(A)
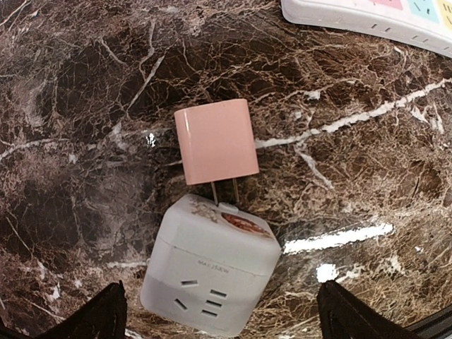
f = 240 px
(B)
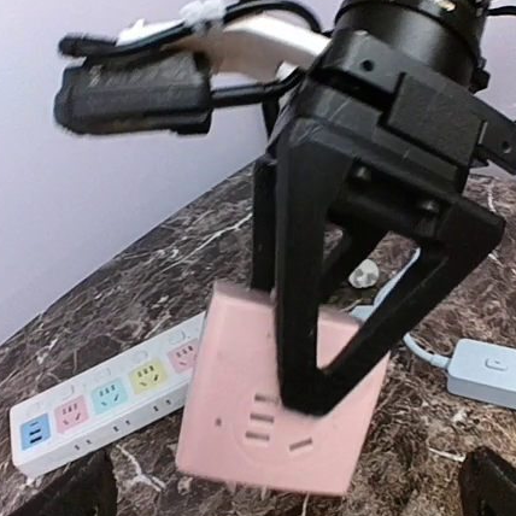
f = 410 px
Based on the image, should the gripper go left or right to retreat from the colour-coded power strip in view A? left
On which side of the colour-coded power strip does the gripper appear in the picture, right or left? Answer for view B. right
